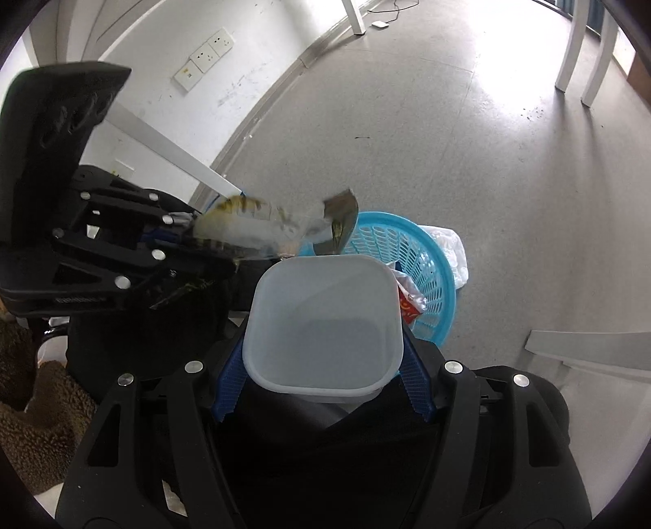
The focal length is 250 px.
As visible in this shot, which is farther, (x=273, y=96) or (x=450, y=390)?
(x=273, y=96)

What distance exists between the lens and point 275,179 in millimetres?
689

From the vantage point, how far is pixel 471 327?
429mm

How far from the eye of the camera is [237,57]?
1.971ft

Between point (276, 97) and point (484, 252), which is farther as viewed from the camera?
point (276, 97)

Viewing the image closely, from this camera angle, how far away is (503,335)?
39.8cm

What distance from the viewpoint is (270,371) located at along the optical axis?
9.3 centimetres

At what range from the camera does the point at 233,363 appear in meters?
0.089

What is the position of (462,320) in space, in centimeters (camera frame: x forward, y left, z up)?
(44.0, -27.7, -12.6)

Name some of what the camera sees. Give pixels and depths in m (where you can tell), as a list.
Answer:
- white square plastic tub (321, 325)
- white plastic bag (451, 248): 0.469 m
- wrappers (252, 228)

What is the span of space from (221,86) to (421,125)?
64.6cm

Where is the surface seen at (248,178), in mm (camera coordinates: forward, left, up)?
(733, 247, 251)

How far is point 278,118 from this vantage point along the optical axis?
75.9cm

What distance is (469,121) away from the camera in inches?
20.06

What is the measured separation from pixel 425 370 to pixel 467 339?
44.7 cm

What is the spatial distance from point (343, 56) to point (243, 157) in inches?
22.73

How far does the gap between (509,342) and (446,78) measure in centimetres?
76.1

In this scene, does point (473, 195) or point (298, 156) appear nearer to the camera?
point (473, 195)
